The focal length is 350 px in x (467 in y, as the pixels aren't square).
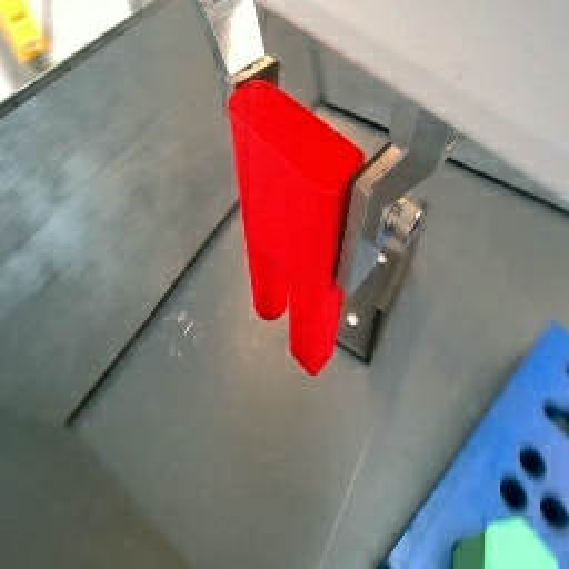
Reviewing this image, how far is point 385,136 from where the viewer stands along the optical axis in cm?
52.9

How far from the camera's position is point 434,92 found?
6.6 centimetres

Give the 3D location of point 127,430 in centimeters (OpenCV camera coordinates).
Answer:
(-14.6, 10.5, 33.7)

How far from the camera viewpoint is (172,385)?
357mm

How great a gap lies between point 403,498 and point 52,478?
0.961ft

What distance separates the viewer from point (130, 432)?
33.6 cm

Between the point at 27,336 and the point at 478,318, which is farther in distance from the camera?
the point at 478,318

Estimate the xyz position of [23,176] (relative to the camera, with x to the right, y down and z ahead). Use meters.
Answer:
(-0.246, -0.080, 0.333)

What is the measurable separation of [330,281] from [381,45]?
76mm

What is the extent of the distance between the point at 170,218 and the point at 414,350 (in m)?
0.296

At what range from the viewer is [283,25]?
1.807 ft

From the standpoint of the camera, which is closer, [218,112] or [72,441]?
[72,441]

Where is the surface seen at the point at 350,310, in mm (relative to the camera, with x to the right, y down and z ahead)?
(79, 19, 381)

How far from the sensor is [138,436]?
1.094 feet

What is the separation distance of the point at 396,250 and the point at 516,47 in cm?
38.6

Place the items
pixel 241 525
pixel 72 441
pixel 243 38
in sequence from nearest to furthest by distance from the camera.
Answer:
pixel 243 38 → pixel 241 525 → pixel 72 441

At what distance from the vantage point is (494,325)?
14.68 inches

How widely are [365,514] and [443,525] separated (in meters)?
0.069

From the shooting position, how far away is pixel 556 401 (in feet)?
0.923

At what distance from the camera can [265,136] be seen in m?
0.119

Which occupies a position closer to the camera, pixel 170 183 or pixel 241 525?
pixel 241 525

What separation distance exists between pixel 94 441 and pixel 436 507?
304 mm

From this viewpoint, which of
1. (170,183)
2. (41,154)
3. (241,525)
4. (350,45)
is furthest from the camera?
(170,183)
